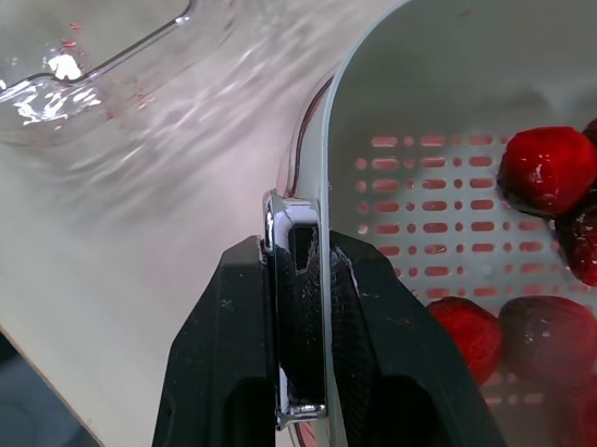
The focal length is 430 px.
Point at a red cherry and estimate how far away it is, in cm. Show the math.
Location: (550, 163)
Opposite edges: (533, 214), (562, 126)
Apparent size = √((562 − 533)² + (214 − 126)²) = 93 px
Actual size ≈ 2.9 cm
Distance = focal length × actual size ÷ apparent size = 430 × 2.9 ÷ 93 = 13.4 cm
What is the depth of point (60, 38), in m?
0.209
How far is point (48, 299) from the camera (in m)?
0.200
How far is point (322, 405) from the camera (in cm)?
7.5
